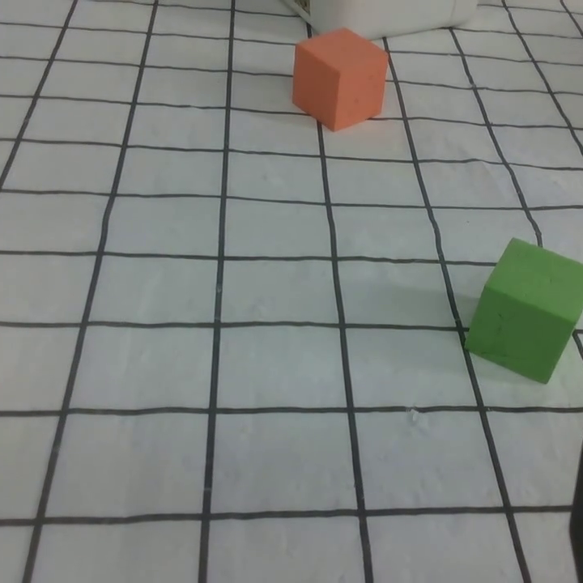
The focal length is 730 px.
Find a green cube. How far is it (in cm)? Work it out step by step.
Pixel: (539, 282)
Edges: (503, 366), (553, 252)
Size in pixels = √((553 − 503)² + (366 − 252)²) = 124 px
Real size ≈ 4.7 cm
Distance = focal length × real size ÷ size in pixels = 730 × 4.7 ÷ 124 = 27.7 cm
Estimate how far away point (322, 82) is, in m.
0.38
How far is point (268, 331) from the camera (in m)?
0.28
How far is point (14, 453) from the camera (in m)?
0.23
